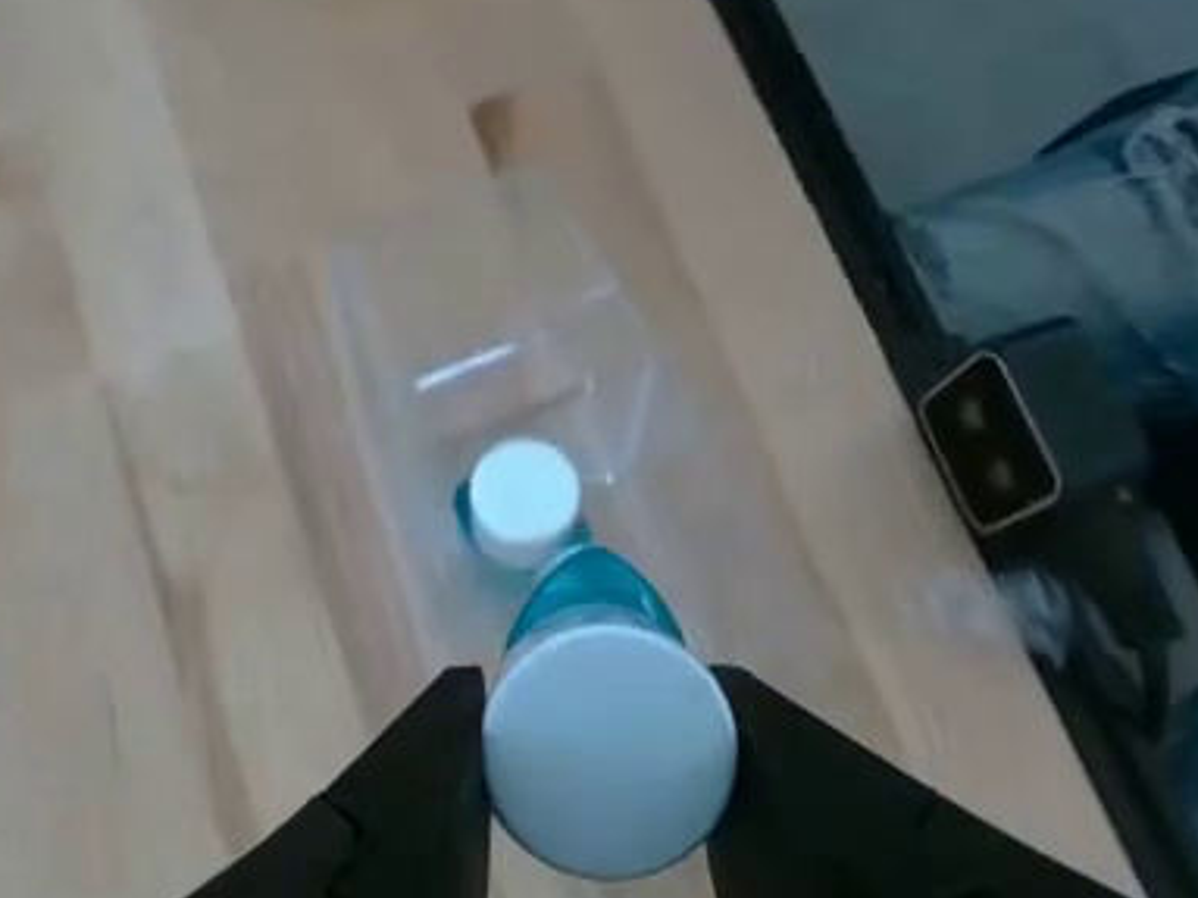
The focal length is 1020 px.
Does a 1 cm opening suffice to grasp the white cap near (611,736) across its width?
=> No.
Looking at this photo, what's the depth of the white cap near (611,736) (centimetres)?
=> 8.8
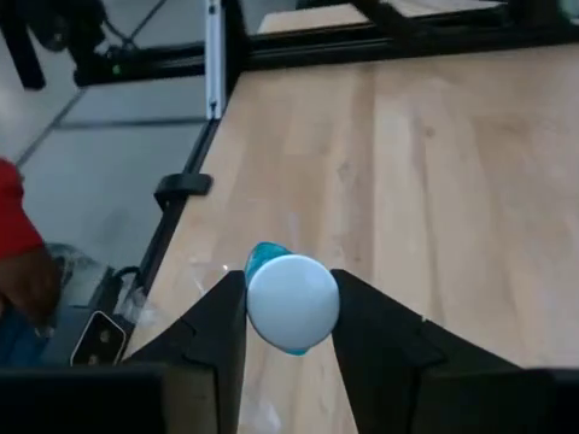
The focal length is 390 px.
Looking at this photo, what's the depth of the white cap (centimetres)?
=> 9.3
